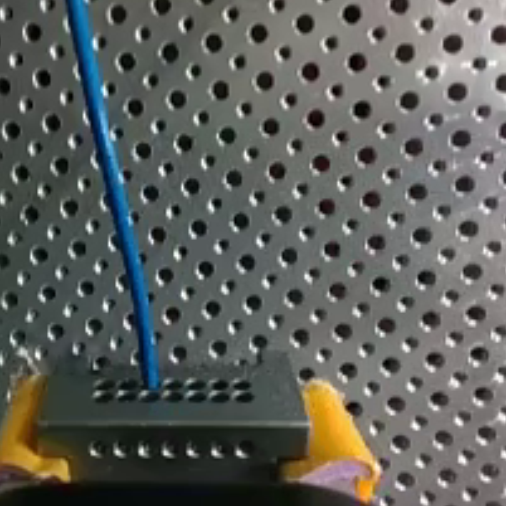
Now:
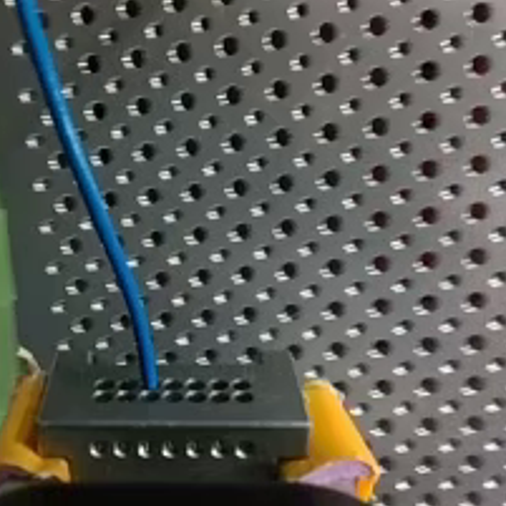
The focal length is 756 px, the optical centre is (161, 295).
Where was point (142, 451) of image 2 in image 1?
moved
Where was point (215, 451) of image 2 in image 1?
moved
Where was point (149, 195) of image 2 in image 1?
[95, 323]
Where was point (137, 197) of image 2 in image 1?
[83, 327]
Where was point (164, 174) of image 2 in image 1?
[107, 305]
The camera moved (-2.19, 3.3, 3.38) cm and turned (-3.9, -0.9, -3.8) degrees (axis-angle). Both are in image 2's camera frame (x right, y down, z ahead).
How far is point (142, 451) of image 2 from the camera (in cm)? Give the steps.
In image 1: it moved, so can't triangulate
Depth ≈ 12.3 cm
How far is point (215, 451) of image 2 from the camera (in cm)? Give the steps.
In image 1: it moved, so can't triangulate
Depth ≈ 12.2 cm
